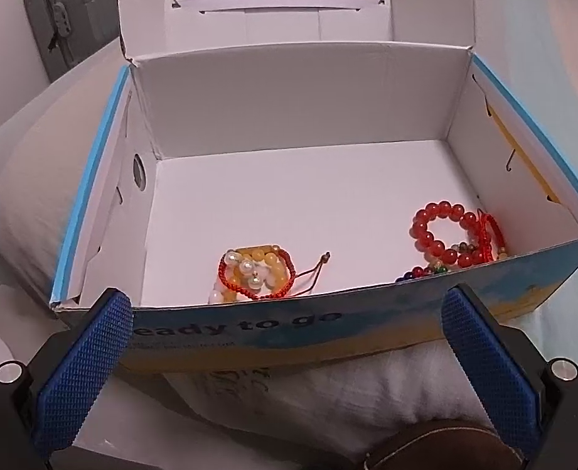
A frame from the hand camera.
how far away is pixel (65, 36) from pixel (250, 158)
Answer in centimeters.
62 centimeters

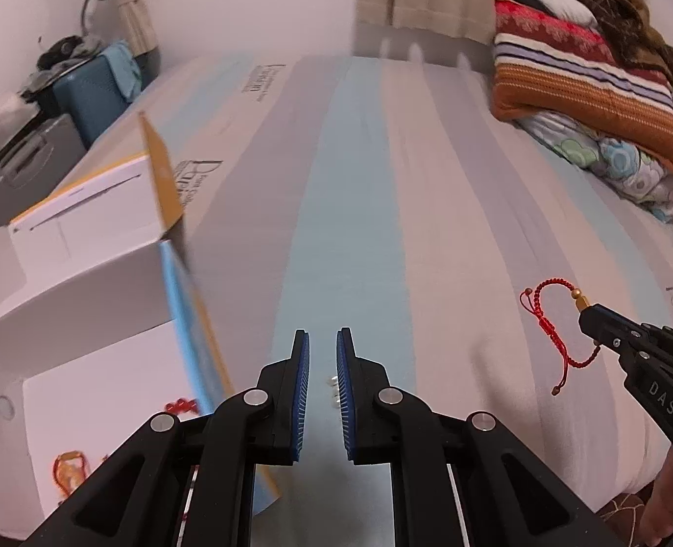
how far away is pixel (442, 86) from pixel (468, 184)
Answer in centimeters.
52 centimeters

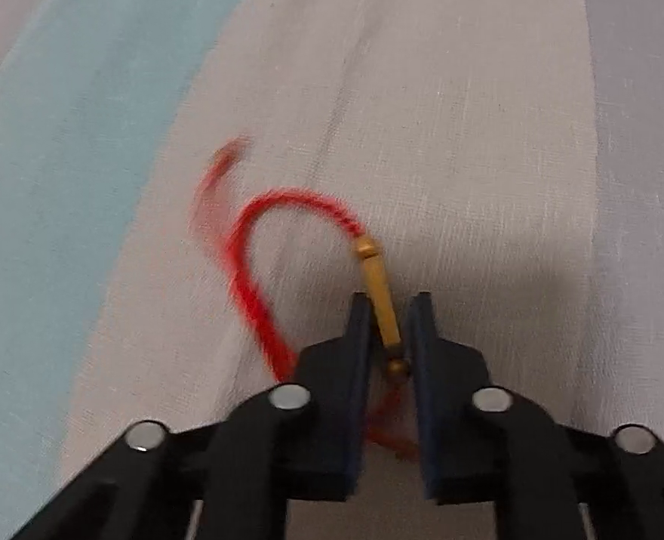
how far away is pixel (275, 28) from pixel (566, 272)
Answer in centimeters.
14 centimeters

